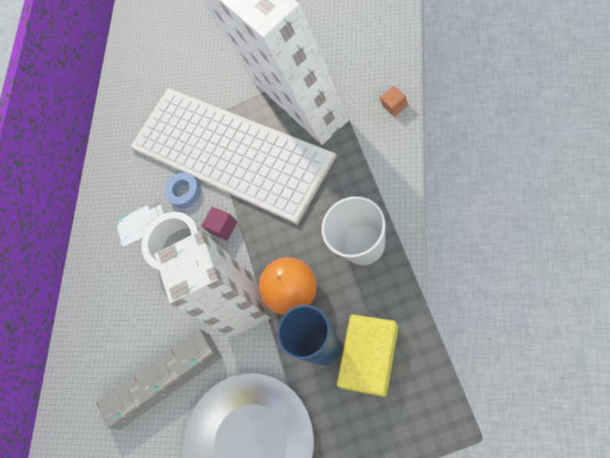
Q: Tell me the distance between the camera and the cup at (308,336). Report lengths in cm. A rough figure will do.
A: ~96 cm.
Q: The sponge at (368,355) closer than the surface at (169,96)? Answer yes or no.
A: Yes.
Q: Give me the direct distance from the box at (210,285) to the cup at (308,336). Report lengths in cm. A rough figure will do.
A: ~20 cm.
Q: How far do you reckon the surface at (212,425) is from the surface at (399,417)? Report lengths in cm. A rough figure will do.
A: ~27 cm.
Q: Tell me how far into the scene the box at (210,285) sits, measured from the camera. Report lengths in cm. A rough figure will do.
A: ~83 cm.
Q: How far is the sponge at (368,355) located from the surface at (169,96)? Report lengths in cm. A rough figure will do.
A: ~60 cm.
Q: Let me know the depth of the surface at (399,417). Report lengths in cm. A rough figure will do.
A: ~90 cm.
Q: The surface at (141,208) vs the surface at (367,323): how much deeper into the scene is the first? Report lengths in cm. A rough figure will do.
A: ~22 cm.
